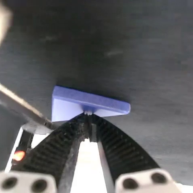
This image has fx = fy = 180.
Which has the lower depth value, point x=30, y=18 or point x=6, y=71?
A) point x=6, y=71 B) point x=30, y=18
B)
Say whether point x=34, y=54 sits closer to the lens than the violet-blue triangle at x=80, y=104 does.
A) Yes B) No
A)
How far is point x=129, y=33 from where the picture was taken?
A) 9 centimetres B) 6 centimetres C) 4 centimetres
B)
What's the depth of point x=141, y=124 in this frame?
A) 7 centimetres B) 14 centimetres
B)
